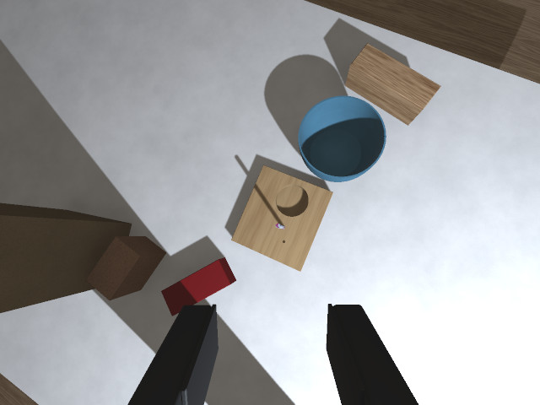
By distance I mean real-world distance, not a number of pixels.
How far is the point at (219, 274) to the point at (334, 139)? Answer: About 256 mm
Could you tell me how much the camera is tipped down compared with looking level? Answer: About 80 degrees
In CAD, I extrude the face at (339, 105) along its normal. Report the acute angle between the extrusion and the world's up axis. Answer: About 86 degrees
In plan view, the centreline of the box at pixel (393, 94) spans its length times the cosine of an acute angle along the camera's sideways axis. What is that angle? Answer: About 38 degrees
